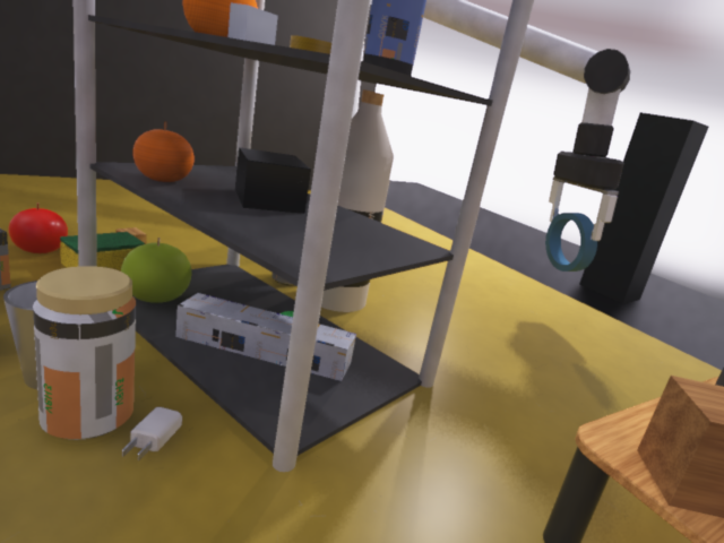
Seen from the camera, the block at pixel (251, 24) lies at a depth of 51.7 centimetres.
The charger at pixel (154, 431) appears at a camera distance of 40.5 centimetres.
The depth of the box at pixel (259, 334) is 53.9 centimetres.
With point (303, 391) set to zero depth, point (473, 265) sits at 67.4 centimetres.
